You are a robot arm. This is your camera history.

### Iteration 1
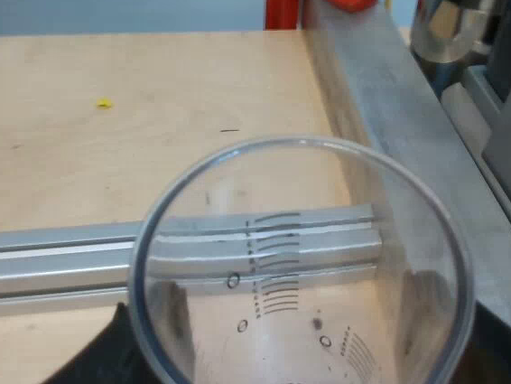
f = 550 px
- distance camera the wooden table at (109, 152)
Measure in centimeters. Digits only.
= 35.7

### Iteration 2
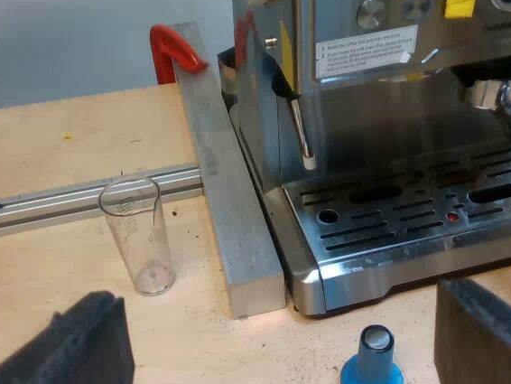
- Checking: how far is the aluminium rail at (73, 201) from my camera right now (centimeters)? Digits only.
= 60.4
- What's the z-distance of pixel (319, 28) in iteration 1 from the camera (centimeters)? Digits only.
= 40.0
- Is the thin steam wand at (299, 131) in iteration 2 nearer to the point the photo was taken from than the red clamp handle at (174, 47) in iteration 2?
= Yes.
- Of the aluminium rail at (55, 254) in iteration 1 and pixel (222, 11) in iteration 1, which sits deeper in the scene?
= pixel (222, 11) in iteration 1
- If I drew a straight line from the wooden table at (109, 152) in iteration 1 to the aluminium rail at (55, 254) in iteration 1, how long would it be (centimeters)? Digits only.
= 10.9
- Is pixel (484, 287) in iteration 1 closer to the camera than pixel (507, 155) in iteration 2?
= Yes.
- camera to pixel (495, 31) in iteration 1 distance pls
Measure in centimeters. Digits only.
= 31.0
